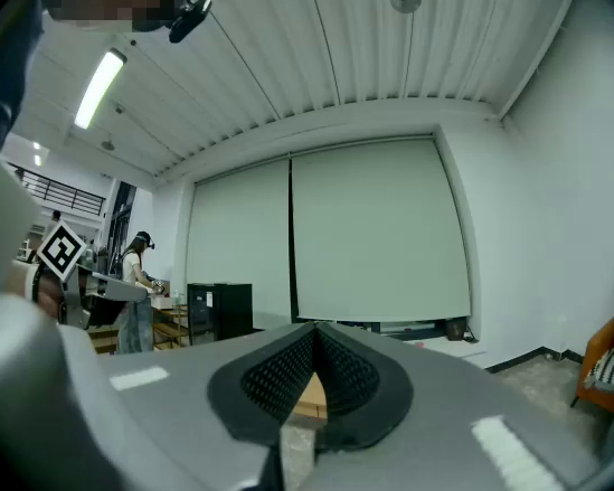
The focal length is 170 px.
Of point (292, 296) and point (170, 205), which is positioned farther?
point (170, 205)

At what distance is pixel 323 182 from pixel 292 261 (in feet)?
2.95

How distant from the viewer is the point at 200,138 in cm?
180.7

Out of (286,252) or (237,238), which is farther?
(237,238)

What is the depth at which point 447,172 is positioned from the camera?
126.9 centimetres

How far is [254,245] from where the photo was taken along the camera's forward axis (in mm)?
1883

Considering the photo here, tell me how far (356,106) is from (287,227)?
1.49 m

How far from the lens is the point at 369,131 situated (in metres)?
1.47

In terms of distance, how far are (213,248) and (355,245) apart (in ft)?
5.86

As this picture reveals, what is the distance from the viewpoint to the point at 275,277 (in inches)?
68.95

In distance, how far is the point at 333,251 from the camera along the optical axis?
5.298 feet

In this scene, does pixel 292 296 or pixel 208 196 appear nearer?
pixel 292 296

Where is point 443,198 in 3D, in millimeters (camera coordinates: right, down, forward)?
(1293, -443, 1283)

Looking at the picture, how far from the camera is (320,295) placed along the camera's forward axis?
64.06 inches

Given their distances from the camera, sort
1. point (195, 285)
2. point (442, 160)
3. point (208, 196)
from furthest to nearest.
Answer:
point (208, 196) > point (442, 160) > point (195, 285)

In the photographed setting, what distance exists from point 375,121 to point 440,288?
1702mm

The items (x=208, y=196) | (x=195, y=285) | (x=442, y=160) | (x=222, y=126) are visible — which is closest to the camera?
(x=195, y=285)

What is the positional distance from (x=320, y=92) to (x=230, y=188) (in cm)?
160.6

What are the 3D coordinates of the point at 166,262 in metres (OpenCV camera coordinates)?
(-2.112, 0.261, 2.126)

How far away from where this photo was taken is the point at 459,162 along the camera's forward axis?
43.37 inches

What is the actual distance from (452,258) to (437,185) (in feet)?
2.38

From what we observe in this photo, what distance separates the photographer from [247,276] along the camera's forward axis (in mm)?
1860

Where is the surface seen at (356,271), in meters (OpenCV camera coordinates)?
(0.458, 0.242, 1.521)
